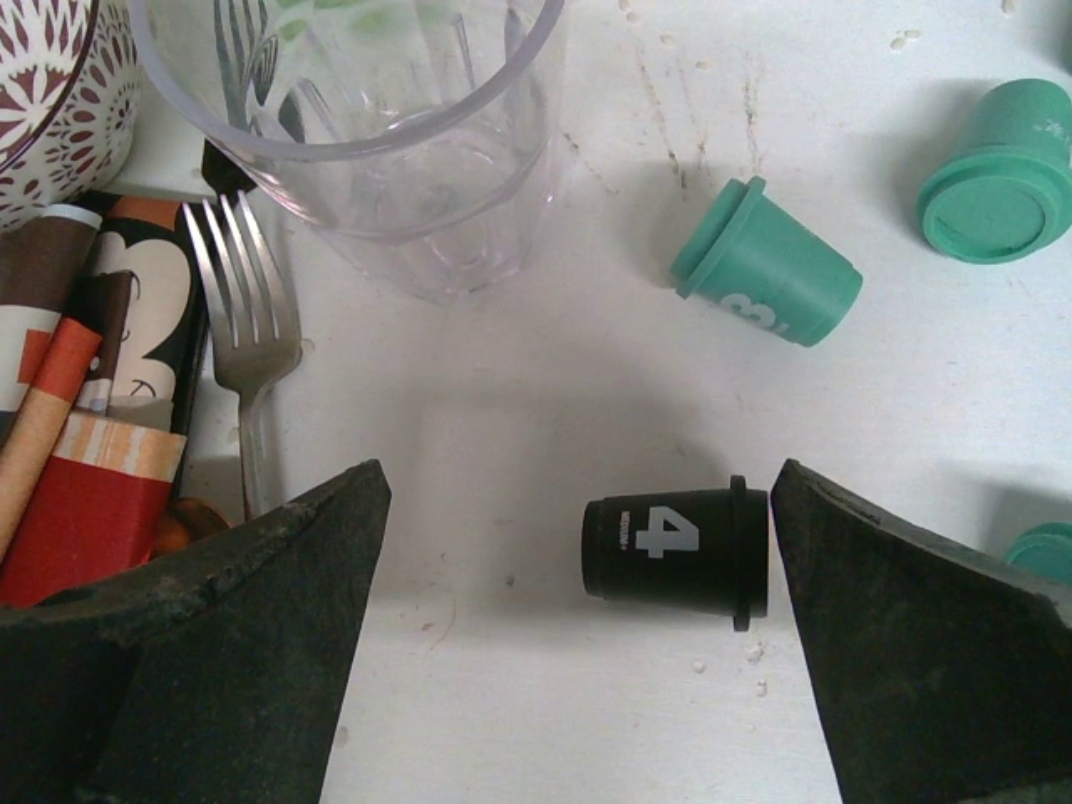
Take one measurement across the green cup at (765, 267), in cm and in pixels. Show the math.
True span ~ 4.5 cm
Opposite edges: (700, 223), (841, 319)
Span in the image = sqrt((841 - 700)**2 + (319 - 223)**2) = 171 px
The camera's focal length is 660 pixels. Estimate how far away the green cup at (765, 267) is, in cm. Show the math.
Distance = focal length * true span / span in the image = 660 * 4.5 / 171 = 17.4 cm
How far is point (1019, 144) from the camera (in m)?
0.16
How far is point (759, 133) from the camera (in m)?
0.20
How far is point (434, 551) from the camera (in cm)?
18.1
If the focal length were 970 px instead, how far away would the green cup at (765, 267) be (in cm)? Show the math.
Distance = focal length * true span / span in the image = 970 * 4.5 / 171 = 25.5 cm
